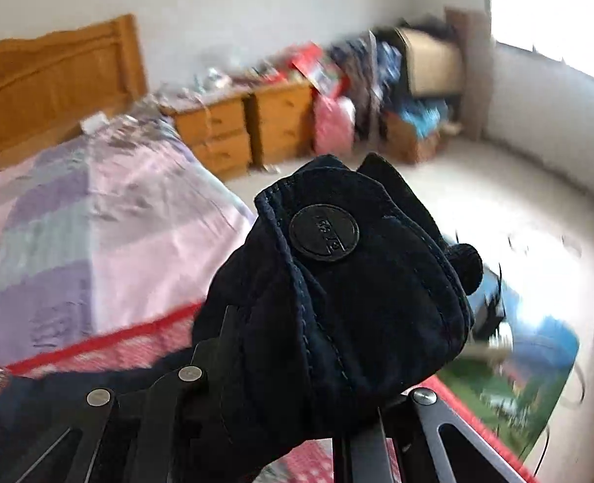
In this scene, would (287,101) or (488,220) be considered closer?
(488,220)

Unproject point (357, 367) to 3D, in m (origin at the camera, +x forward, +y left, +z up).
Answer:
(0.070, -0.016, -0.031)

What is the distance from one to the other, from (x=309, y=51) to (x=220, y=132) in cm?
90.6

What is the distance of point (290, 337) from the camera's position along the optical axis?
0.241 feet

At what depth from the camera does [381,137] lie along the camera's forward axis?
200.6cm

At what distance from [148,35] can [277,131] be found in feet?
3.226

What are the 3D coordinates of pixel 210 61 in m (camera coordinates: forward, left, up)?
(1.561, 0.504, 1.102)

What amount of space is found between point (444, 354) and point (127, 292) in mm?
478

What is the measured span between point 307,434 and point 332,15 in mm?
2495

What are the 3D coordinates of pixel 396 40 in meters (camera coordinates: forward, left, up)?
(1.845, -0.797, 1.503)

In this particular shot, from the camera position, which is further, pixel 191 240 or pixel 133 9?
pixel 133 9

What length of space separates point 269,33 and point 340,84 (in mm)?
606

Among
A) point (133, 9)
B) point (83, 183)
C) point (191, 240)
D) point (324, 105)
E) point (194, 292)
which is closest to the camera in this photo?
point (194, 292)

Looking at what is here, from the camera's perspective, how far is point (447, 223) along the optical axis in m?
1.398

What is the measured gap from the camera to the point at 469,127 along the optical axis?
239.9 cm

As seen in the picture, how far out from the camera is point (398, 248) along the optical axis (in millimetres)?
84

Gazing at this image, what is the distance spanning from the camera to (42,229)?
1.888 feet

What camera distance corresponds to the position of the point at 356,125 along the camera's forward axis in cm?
204.7

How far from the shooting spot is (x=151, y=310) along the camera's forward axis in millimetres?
404

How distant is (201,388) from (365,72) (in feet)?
7.247

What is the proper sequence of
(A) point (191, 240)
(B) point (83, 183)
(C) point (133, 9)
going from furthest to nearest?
(C) point (133, 9) → (B) point (83, 183) → (A) point (191, 240)

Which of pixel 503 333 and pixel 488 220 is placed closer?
pixel 503 333

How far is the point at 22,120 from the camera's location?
3.371 ft
